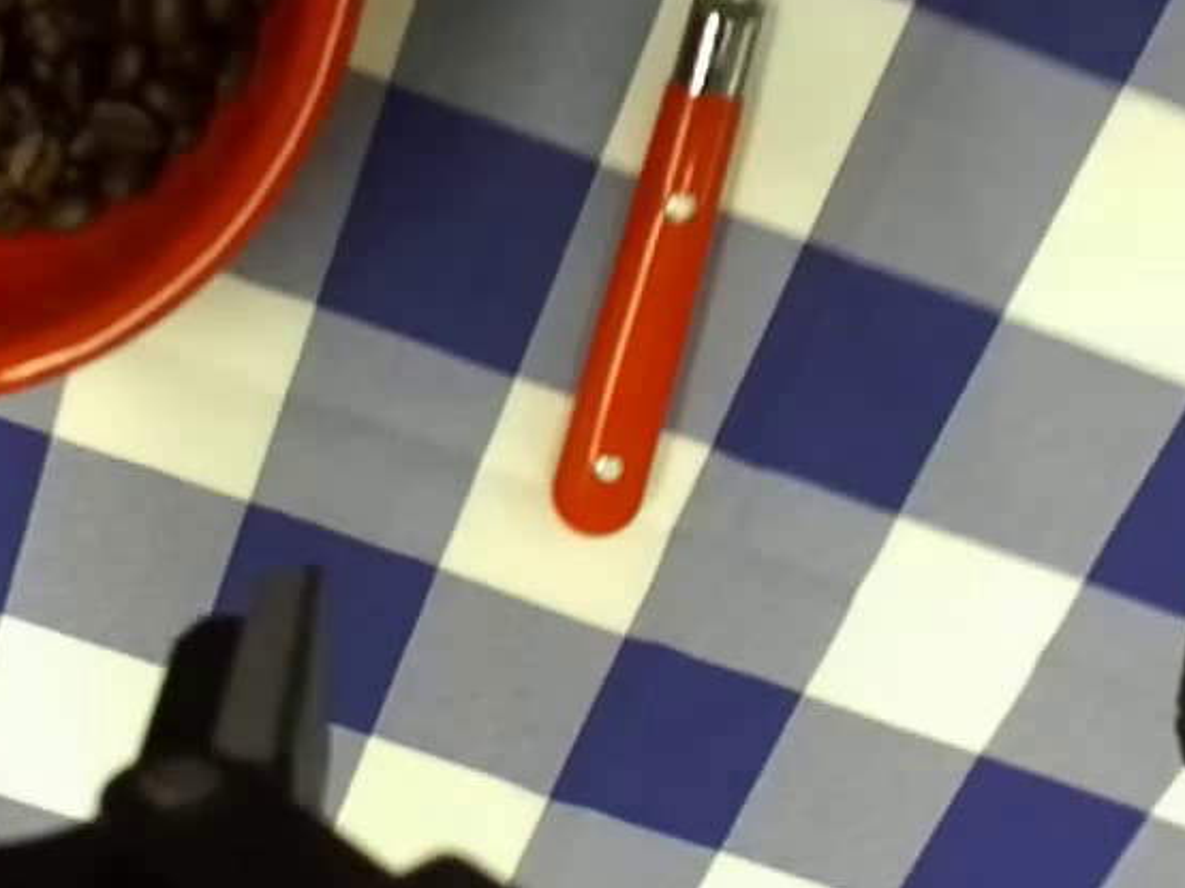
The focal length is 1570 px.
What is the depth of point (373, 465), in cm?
30.8
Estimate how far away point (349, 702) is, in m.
0.330
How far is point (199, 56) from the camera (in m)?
0.244
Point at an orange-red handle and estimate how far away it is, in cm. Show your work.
Location: (638, 341)
Edge pixels: (587, 530), (706, 95)
Size in the image = sqrt((706 - 587)**2 + (530 - 95)**2) = 451 px
Physical size ~ 8.6 cm
Depth = focal length * physical size / size in the image = 1570 * 8.6 / 451 = 29.9 cm
